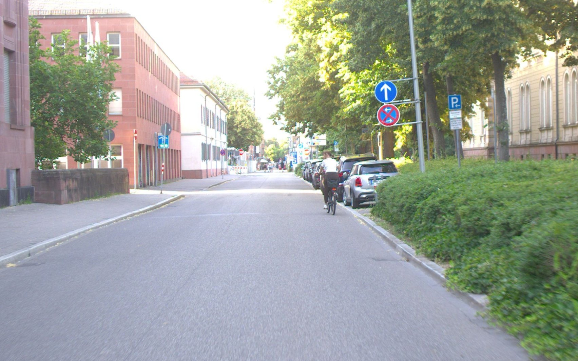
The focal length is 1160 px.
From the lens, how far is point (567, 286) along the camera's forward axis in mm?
9640

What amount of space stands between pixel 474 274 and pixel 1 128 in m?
21.3

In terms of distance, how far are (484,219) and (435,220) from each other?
3.91 metres

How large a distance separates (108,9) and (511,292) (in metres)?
54.6

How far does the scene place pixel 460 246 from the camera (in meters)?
16.3

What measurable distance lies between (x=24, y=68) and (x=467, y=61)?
13828 millimetres

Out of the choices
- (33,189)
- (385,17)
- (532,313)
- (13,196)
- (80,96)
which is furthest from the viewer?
(80,96)

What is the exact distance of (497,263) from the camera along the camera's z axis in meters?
13.6

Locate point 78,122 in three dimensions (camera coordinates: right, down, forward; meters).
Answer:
(-7.85, -2.14, 43.35)

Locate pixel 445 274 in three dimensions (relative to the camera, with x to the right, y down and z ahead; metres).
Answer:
(2.05, 1.22, 15.25)

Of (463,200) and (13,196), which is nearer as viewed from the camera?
(463,200)

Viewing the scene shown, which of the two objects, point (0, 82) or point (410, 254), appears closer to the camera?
point (410, 254)

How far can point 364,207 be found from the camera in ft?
115

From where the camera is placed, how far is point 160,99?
7188 centimetres

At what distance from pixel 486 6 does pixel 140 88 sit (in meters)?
35.1

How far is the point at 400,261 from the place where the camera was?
725 inches

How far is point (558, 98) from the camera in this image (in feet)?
255

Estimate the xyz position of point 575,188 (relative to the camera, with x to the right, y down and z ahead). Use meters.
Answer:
(3.95, 0.12, 16.04)

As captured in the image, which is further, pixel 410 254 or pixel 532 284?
pixel 410 254

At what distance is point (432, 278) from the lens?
15.6 meters

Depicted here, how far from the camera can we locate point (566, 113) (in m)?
75.9

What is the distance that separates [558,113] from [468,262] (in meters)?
64.1

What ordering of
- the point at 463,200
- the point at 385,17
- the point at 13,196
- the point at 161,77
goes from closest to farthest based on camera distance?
the point at 463,200, the point at 13,196, the point at 385,17, the point at 161,77
